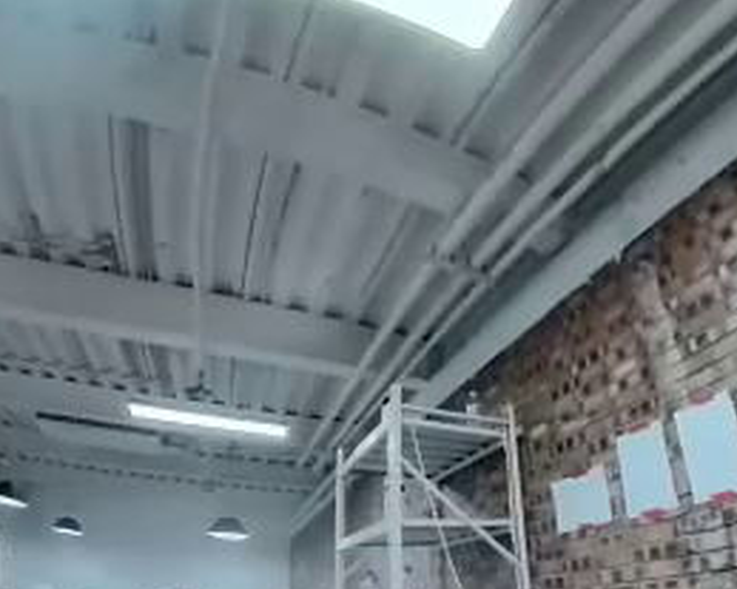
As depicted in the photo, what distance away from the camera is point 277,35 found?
5.694 feet

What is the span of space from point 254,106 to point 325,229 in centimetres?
90.4

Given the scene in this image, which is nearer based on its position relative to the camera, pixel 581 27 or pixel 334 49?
pixel 581 27

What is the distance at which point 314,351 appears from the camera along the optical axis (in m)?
3.06

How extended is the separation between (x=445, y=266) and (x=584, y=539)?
132.8 cm

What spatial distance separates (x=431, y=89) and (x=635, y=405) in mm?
1516

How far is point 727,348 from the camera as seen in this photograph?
0.95 meters

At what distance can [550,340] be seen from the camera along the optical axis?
182.8 centimetres

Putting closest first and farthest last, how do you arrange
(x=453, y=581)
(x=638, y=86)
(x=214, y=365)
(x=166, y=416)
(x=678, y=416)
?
(x=678, y=416) < (x=638, y=86) < (x=453, y=581) < (x=166, y=416) < (x=214, y=365)

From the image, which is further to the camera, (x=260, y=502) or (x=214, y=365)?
(x=260, y=502)

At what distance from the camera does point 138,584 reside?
4208 mm

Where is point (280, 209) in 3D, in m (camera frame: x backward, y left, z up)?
(-2.456, 0.471, 0.454)

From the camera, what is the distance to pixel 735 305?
0.97 meters

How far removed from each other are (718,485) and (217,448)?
495.6 centimetres

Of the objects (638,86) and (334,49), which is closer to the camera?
(638,86)

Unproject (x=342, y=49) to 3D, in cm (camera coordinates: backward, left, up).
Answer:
(-175.2, 14.2, 97.0)

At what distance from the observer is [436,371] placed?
10.106 feet

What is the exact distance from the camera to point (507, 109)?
6.045ft

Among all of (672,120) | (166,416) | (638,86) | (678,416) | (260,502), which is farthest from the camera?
(260,502)

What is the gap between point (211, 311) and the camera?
9.809 feet

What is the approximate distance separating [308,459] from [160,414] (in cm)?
221.2

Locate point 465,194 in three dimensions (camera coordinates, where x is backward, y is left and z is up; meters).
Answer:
(-1.867, -0.394, 0.436)

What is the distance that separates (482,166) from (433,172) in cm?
29.1
